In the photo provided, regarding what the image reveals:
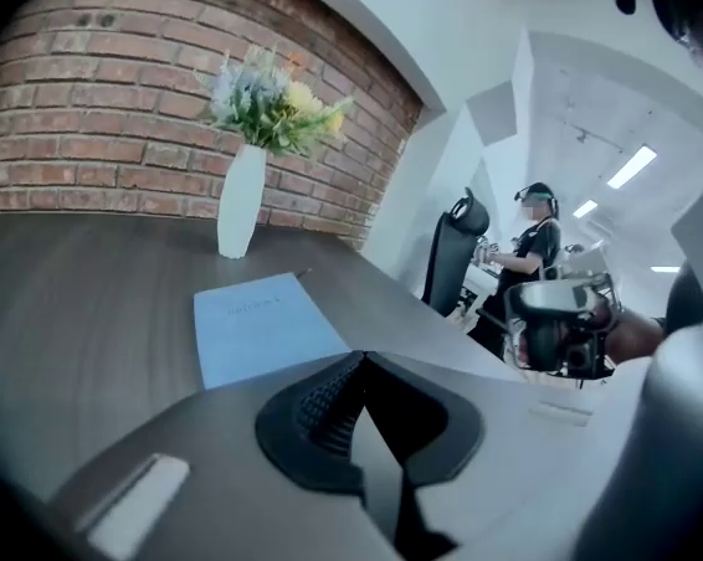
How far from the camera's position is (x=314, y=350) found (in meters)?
0.233

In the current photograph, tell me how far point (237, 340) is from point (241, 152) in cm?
29.1

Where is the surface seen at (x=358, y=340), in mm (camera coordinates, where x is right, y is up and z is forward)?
(10, -94, 286)

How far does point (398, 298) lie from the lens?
45.6 cm

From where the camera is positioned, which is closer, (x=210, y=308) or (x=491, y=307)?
(x=210, y=308)

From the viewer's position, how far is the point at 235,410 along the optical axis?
135 millimetres

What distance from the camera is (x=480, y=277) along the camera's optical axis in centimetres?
122.5

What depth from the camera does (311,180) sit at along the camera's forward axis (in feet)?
1.825

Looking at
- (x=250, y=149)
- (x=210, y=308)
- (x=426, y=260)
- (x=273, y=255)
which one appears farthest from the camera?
(x=426, y=260)

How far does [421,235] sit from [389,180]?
289 mm

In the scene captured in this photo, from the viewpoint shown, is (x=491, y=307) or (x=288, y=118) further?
(x=491, y=307)

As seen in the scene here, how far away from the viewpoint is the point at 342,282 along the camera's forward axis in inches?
16.85

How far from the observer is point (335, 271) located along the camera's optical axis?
464mm

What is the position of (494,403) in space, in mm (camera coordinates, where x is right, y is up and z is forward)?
(233, -211, 236)

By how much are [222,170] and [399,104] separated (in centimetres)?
68.0

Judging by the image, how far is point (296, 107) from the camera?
22.1 cm

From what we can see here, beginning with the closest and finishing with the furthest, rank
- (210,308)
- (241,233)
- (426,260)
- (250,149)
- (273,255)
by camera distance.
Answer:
1. (210,308)
2. (250,149)
3. (241,233)
4. (273,255)
5. (426,260)

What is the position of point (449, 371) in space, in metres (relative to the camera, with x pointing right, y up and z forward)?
(0.164, -0.159, 0.284)

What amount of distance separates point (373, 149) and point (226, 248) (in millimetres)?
620

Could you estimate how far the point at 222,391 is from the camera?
0.145 m

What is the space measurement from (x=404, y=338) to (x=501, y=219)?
9.577 ft

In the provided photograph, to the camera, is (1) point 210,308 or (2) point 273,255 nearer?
(1) point 210,308

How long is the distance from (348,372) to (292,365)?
0.456 ft
